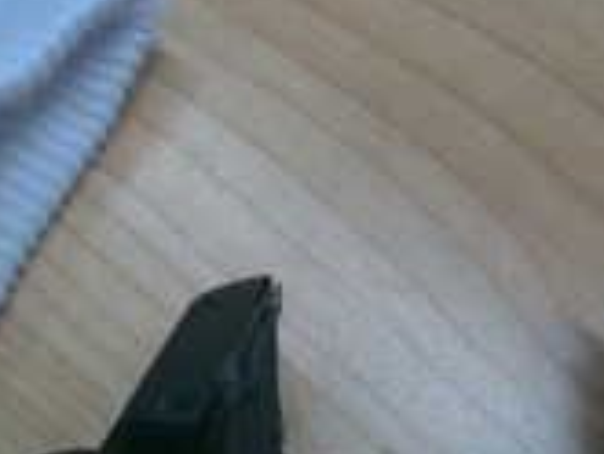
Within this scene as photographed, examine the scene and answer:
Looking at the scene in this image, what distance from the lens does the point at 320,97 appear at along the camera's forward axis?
0.136 metres

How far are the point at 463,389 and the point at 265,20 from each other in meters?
0.074

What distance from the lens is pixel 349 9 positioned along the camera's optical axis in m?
0.144

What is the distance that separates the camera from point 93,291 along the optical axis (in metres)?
0.124

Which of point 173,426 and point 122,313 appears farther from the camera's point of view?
point 122,313

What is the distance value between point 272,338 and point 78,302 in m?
0.045

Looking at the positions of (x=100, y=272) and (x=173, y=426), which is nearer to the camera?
(x=173, y=426)

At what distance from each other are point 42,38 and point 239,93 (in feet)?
0.103

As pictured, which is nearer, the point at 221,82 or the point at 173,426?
the point at 173,426

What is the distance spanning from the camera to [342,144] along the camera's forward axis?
13.1 centimetres

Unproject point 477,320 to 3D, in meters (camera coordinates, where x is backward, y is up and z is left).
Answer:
(-0.114, -0.014, -0.026)

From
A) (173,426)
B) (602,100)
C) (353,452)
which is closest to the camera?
(173,426)

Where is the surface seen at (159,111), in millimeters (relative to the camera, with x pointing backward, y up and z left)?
(-138, 19, 23)

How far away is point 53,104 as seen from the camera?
0.428 ft

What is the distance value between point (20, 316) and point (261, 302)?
5.1cm

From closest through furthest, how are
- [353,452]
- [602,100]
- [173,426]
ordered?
[173,426]
[353,452]
[602,100]

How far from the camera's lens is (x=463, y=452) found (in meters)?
0.106

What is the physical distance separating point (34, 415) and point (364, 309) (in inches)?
1.95

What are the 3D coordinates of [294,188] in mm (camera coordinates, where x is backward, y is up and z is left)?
(-128, 6, 1)

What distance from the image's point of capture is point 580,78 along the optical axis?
132 mm

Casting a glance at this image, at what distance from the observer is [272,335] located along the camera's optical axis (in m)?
0.090

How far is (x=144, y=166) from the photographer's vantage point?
13.3 cm

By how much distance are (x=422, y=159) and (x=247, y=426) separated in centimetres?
6.4
